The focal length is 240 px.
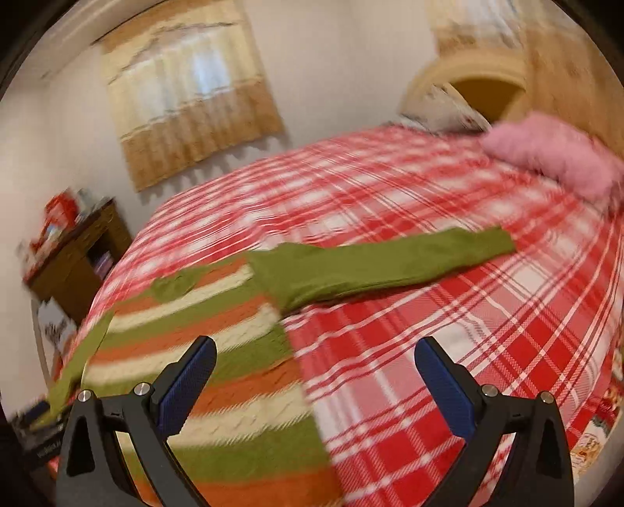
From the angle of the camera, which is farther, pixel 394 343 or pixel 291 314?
pixel 291 314

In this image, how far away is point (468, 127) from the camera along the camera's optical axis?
2.888 feet

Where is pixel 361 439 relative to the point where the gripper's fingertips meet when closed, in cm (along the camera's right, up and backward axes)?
(4.2, -11.5, -4.2)

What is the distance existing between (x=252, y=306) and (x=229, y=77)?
2137mm

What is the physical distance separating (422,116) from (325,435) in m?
1.49

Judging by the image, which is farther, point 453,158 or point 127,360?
point 453,158

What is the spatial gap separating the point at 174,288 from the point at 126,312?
5.31 inches

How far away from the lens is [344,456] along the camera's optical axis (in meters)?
0.16

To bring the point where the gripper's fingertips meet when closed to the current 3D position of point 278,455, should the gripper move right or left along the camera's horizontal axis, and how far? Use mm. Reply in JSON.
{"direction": "left", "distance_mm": 33}

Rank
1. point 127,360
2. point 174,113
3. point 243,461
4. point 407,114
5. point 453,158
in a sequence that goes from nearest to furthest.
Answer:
point 243,461
point 127,360
point 453,158
point 407,114
point 174,113

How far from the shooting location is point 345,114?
195.8cm

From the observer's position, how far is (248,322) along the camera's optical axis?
1.031ft

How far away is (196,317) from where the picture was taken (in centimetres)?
34.9

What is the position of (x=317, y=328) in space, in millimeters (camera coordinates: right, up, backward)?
(5, -73, -286)

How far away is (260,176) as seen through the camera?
3.193ft

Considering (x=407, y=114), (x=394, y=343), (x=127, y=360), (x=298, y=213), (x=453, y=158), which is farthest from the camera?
(x=407, y=114)

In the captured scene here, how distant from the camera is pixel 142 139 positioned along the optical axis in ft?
4.91

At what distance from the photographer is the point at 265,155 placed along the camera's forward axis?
6.614ft

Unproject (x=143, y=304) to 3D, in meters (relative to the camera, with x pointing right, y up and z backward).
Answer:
(-0.366, -0.077, -0.419)

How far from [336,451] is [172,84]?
2.44 m

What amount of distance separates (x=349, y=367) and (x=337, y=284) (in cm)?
11.8

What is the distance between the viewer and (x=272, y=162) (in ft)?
3.76

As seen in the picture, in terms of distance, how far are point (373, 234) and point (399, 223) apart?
58 mm

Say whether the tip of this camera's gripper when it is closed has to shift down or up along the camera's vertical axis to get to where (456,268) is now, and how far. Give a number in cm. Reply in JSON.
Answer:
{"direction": "up", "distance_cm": 3.6}

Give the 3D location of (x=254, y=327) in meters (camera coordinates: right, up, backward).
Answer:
(-0.078, -0.078, -0.306)

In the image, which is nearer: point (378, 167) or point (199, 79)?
point (378, 167)

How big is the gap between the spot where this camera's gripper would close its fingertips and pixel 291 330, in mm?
169
